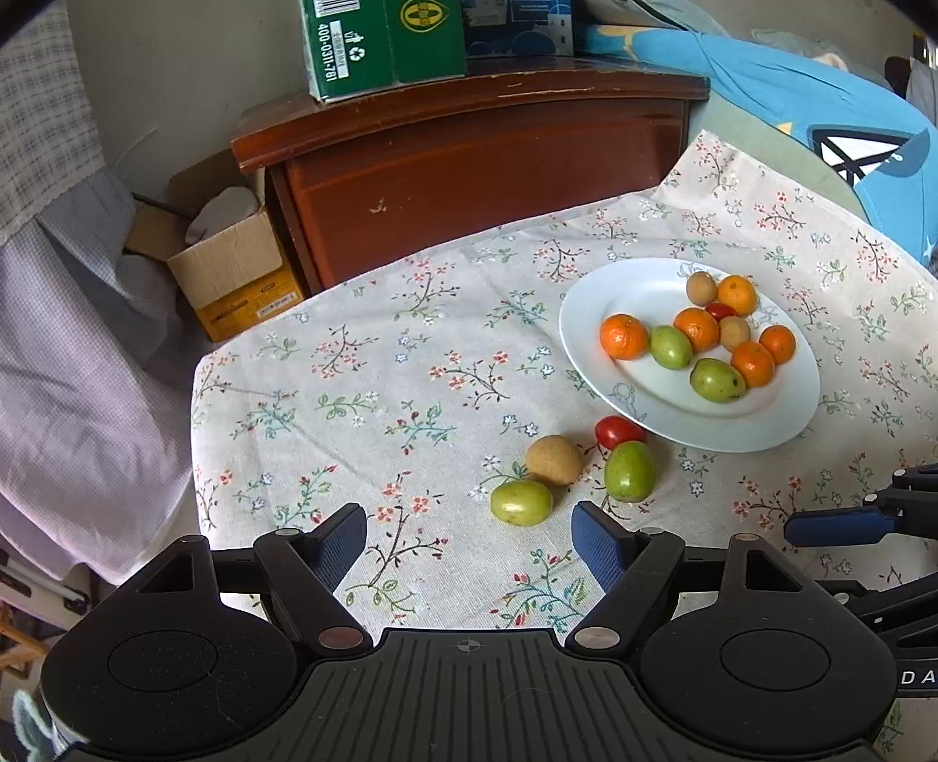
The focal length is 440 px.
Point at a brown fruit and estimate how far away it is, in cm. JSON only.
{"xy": [554, 461], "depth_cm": 22.0}
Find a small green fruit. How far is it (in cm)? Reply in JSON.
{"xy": [521, 503], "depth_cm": 20.9}
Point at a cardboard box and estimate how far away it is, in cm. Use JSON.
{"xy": [234, 275], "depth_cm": 41.6}
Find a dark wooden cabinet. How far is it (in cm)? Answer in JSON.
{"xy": [469, 157], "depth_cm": 33.1}
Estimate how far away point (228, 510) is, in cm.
23.5
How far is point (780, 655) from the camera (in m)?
0.04
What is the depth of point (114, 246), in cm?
31.3
